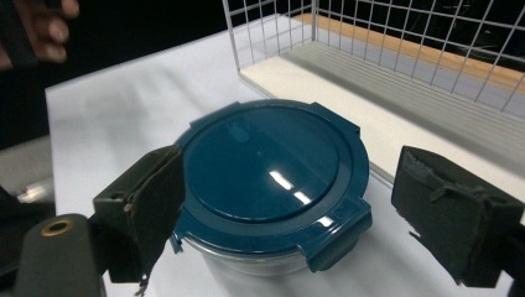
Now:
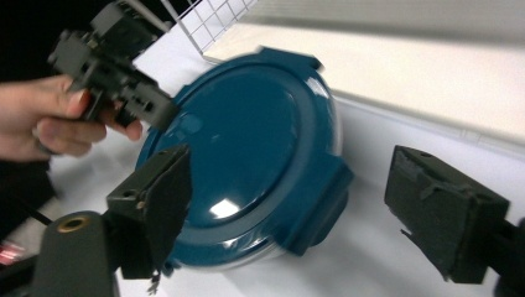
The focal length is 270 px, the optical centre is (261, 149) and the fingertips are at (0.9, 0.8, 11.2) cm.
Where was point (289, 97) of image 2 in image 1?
[332, 148]
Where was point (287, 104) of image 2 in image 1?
[330, 153]
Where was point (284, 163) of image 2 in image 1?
[319, 194]
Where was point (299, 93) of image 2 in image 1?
[341, 148]
